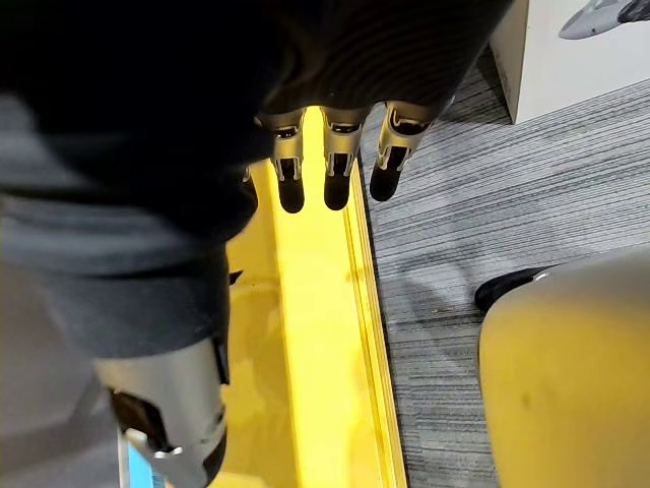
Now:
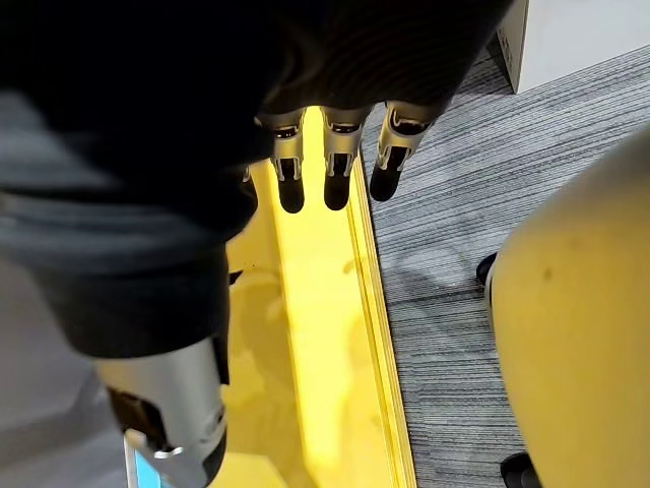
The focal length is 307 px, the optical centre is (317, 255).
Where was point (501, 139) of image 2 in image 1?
[499, 168]
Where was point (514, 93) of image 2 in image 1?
[512, 123]
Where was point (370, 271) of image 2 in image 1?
[367, 295]
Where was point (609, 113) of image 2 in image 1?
[606, 145]
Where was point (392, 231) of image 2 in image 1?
[391, 253]
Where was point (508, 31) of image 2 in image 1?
[506, 64]
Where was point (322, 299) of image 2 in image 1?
[320, 320]
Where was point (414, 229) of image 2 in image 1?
[413, 252]
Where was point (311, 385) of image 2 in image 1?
[307, 406]
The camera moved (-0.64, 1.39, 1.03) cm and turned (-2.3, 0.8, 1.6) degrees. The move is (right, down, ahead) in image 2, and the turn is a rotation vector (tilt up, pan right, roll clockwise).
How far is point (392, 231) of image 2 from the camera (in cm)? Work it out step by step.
Same point in image 1: (391, 253)
Lens distortion: small
Corrected for the turn = (391, 253) rotated by (2.3, -0.8, -1.6) degrees = (386, 239)
Parallax in y = 239 - 231 = 8 px, too small to triangulate
Depth: about 60.1 cm
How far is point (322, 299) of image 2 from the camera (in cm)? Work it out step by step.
Same point in image 1: (320, 320)
Lens distortion: small
Corrected for the turn = (320, 320) rotated by (2.3, -0.8, -1.6) degrees = (317, 307)
Parallax in y = 307 - 299 = 8 px, too small to triangulate
Depth: about 44.9 cm
